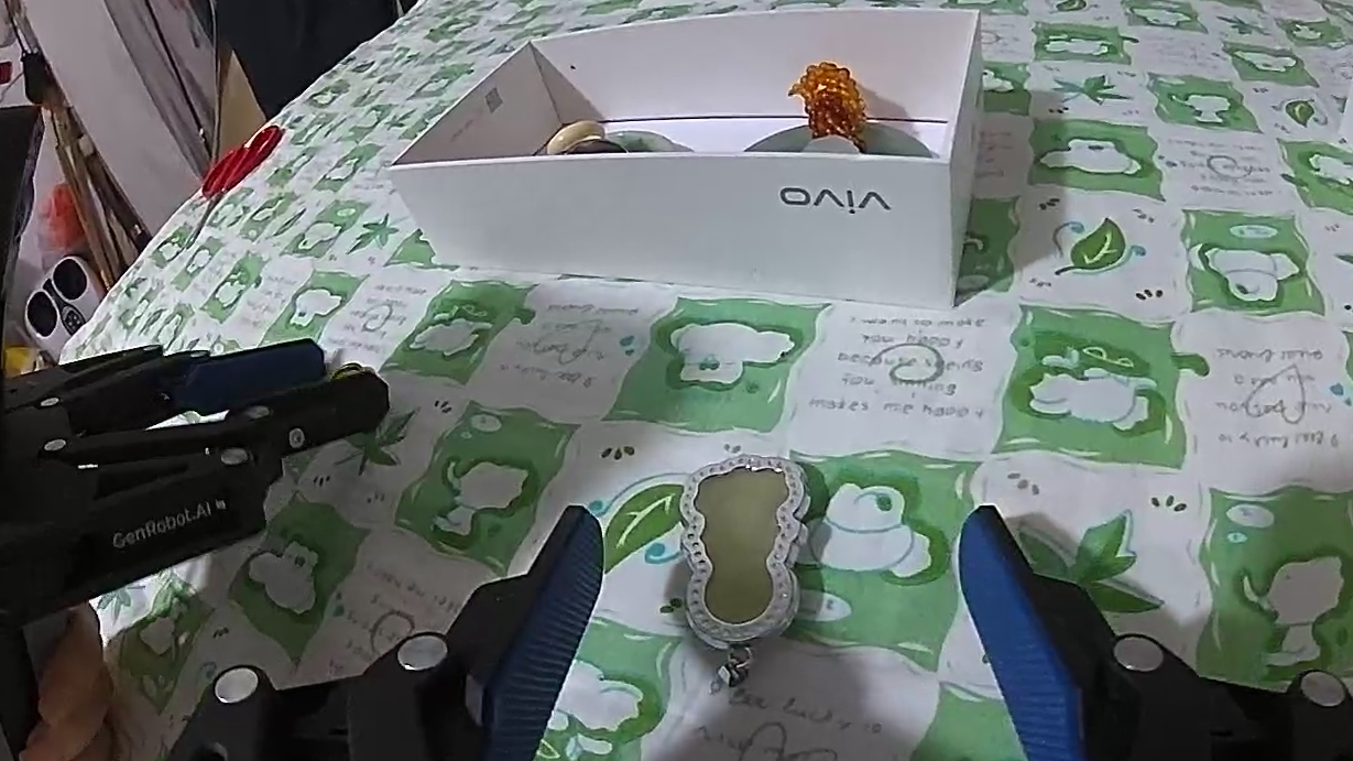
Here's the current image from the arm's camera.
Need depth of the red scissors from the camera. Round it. 0.41 meters
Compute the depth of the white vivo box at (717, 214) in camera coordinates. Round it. 0.17 meters
